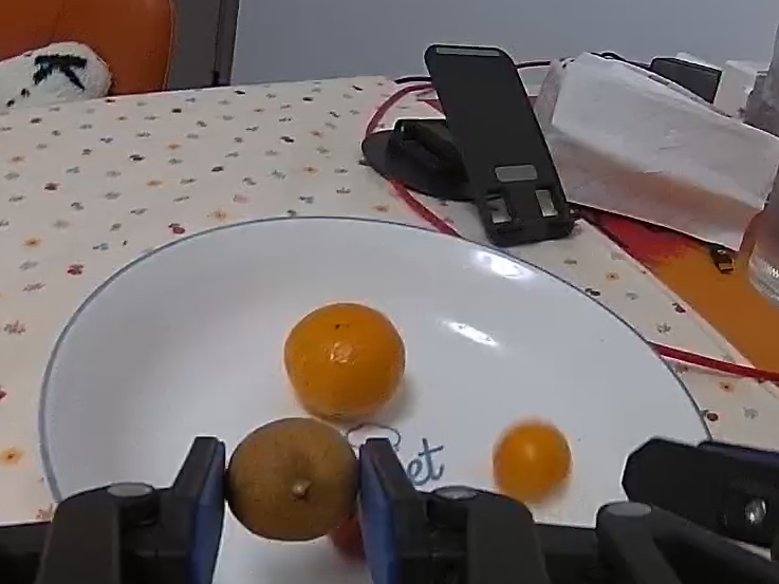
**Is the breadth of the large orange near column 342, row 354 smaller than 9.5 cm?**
Yes

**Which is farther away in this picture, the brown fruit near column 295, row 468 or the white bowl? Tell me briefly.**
That would be the white bowl.

